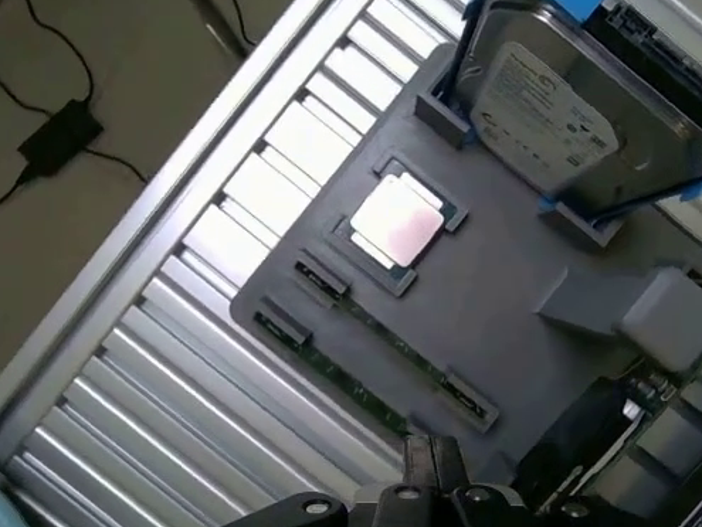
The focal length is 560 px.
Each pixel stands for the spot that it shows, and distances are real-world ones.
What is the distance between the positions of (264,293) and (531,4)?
0.213 meters

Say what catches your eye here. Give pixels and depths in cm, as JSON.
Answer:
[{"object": "grey parts holder", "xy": [499, 303], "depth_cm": 32.2}, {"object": "ram", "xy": [362, 377], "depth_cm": 32.8}]

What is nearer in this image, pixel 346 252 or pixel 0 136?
pixel 346 252

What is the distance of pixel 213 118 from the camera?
0.344m

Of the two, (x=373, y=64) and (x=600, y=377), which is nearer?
(x=600, y=377)

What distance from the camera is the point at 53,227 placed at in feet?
4.114

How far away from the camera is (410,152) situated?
0.328 metres

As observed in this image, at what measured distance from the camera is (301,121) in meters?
0.342

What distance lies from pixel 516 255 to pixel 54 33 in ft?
4.229

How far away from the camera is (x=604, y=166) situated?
23.3 centimetres

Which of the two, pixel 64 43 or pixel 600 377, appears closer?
pixel 600 377

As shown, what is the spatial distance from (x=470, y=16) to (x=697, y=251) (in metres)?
0.210

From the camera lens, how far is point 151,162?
1.233 m

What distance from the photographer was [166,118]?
48.44 inches

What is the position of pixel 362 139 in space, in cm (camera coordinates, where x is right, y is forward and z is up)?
(0.7, 33.2, 7.2)

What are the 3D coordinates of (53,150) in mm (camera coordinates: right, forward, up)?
(-639, 1246, 241)

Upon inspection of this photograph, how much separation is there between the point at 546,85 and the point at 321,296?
15.7 cm

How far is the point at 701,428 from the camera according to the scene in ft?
1.054
